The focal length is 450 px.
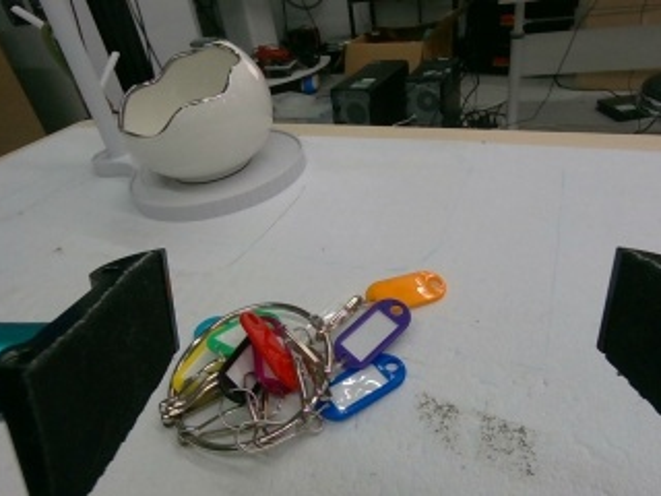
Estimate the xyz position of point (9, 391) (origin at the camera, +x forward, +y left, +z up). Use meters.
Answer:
(0.053, 0.038, -0.017)

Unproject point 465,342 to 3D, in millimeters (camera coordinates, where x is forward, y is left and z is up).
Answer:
(227, -69, -48)

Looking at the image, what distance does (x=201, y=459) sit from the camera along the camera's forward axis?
0.197m

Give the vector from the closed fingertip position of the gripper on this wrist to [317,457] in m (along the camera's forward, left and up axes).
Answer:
(0.077, 0.017, -0.082)

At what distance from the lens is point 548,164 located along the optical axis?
363 mm

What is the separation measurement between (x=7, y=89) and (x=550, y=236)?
2.067 m

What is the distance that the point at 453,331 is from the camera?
0.769ft

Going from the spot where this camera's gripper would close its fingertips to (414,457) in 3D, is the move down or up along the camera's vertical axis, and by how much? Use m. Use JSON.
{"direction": "down", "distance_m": 0.079}

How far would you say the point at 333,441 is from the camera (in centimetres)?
19.4

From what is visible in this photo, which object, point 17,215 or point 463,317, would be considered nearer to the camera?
point 463,317

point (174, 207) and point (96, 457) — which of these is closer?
point (96, 457)

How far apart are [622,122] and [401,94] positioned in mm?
932

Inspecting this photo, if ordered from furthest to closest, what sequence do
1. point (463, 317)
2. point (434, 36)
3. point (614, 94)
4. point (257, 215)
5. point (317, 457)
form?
point (434, 36) → point (614, 94) → point (257, 215) → point (463, 317) → point (317, 457)

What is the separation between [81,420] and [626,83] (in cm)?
257.7

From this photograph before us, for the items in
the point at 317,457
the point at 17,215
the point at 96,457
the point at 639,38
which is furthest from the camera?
the point at 639,38

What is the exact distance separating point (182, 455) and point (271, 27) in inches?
123.78

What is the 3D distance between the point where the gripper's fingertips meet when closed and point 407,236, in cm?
20.2

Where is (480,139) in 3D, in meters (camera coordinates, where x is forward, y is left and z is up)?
(0.420, -0.141, 0.102)

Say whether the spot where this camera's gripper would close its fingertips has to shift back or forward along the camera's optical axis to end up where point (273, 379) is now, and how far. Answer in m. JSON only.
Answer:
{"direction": "forward", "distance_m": 0.096}

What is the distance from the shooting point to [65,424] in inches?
2.29

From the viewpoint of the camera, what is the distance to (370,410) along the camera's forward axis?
0.670ft

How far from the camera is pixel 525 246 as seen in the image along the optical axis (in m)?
0.281

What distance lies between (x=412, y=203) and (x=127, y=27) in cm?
138.0

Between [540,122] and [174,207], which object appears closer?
[174,207]

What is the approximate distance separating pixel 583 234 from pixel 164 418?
10.42 inches

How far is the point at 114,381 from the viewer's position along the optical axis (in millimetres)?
69

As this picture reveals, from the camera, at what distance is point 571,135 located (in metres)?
0.398
